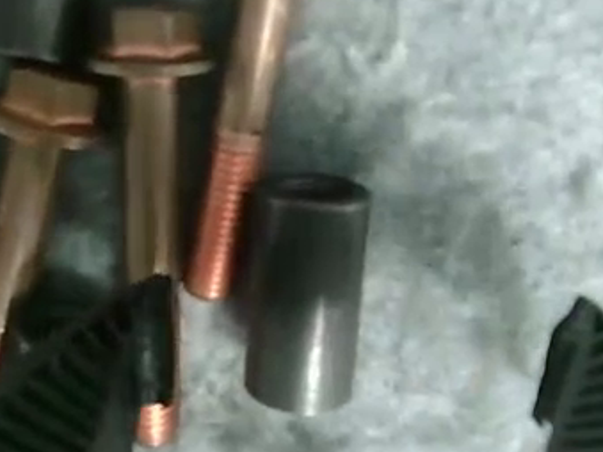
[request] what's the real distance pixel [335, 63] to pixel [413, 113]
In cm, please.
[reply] 1.5 cm.
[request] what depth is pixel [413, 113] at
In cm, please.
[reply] 12.8 cm.
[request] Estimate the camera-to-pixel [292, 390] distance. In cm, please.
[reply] 12.9 cm.
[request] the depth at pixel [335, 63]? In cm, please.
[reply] 12.6 cm.
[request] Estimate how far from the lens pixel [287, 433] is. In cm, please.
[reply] 14.4 cm.
